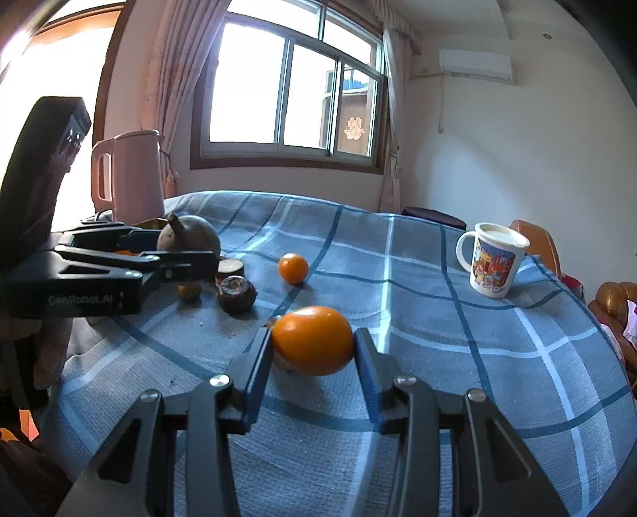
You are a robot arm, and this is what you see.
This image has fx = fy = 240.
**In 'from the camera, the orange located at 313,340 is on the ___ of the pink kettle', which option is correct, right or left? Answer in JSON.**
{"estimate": "right"}

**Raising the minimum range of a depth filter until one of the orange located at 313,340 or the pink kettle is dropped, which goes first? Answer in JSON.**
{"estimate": "the orange"}

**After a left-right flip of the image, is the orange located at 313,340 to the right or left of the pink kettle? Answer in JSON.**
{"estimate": "left"}

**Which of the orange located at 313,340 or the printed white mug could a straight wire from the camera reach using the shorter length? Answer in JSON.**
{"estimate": "the orange"}

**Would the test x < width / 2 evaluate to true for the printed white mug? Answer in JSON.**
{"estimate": "no"}

